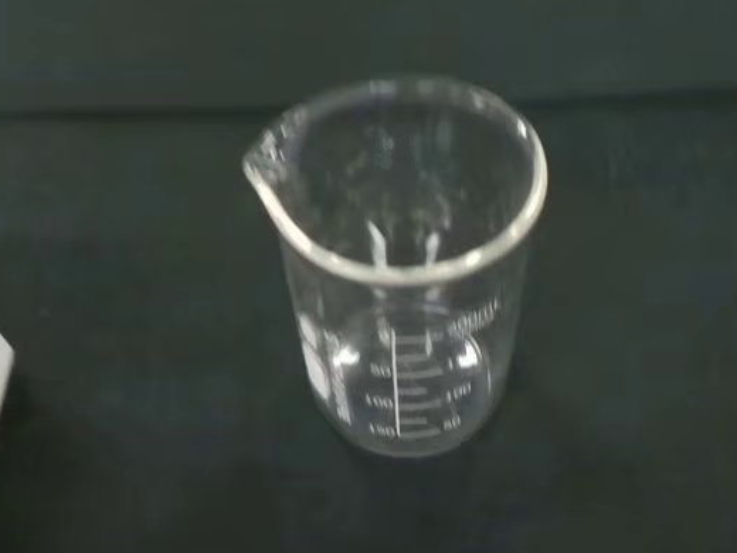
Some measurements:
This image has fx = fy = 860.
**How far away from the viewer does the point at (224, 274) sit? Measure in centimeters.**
~30.8cm

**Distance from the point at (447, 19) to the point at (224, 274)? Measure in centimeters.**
~16.4cm

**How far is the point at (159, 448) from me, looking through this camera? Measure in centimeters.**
~26.9cm

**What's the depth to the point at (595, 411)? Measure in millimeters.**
~269mm

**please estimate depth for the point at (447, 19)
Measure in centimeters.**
~38.8cm

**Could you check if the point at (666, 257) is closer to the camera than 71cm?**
yep

